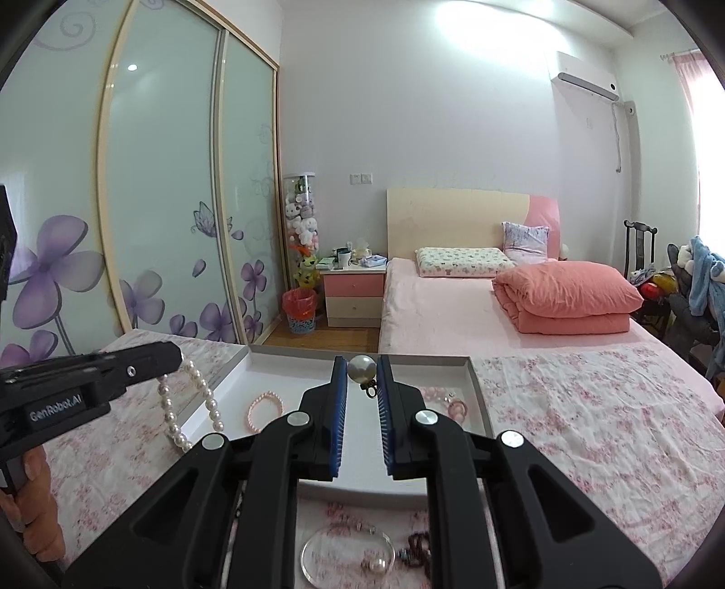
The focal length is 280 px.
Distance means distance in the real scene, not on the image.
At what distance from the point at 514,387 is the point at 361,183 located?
2.054 metres

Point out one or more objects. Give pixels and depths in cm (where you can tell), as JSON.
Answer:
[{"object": "tray", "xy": [477, 400], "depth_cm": 28.6}, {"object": "small dark clasp", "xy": [368, 389]}, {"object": "pearl", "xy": [346, 555]}]

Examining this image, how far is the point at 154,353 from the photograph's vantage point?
121 mm

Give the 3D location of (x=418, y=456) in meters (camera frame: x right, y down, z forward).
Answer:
(0.016, 0.045, 0.067)

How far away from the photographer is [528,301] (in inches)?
38.47

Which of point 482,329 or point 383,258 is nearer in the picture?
point 482,329

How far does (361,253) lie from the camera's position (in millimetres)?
2136

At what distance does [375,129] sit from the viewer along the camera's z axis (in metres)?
1.942

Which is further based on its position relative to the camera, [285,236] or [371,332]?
[285,236]

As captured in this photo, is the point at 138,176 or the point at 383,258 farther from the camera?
the point at 383,258

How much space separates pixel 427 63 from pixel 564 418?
251.8 cm

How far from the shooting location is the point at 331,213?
2.208 metres

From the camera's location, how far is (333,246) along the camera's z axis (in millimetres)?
2291

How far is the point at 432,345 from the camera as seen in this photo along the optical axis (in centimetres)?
102.7

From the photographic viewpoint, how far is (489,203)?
1956 millimetres

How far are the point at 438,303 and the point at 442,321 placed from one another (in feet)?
0.661

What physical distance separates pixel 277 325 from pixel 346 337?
616mm

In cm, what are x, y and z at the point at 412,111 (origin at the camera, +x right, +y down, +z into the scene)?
(40.1, -144.7, 185.3)
